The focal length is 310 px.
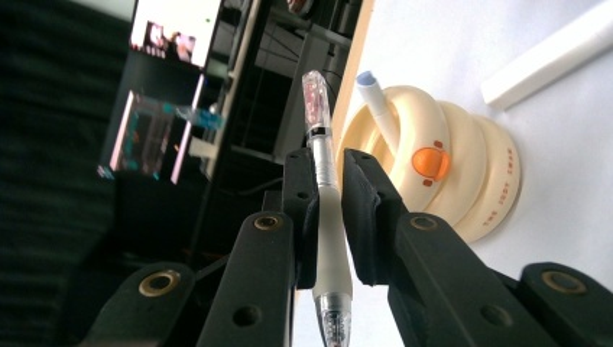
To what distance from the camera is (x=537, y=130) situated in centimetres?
20.9

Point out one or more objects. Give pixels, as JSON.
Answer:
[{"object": "clear-capped pen", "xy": [323, 190]}]

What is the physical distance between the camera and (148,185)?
5.083ft

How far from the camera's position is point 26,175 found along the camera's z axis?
5.698ft

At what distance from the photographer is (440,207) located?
193 millimetres

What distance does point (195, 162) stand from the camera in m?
1.503

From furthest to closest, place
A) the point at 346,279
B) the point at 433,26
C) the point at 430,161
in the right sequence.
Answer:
the point at 433,26, the point at 430,161, the point at 346,279

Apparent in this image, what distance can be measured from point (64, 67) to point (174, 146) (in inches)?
33.85

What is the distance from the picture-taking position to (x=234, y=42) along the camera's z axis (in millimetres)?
1453

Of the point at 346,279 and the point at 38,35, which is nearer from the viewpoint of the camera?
the point at 346,279

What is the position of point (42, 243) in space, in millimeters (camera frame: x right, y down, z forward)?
(-1525, 410, 1803)

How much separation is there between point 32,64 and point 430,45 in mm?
2142

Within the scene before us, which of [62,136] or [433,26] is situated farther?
[62,136]

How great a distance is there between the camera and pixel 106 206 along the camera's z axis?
1.863 meters

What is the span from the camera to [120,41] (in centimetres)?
177.6

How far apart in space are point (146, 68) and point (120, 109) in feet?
0.740

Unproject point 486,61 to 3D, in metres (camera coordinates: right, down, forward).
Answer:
(0.152, -0.094, 0.261)

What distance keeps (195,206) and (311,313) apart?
133.9 cm
